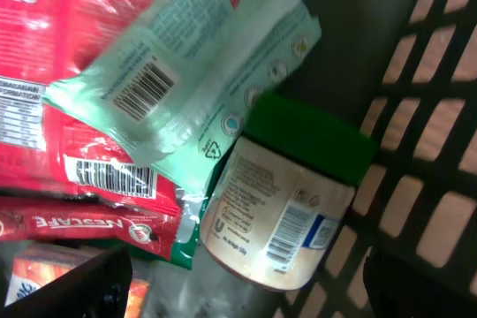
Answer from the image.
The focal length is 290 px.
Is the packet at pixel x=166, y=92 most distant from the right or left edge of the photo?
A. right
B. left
A. right
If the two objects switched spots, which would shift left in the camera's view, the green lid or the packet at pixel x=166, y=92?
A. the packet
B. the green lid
B. the green lid
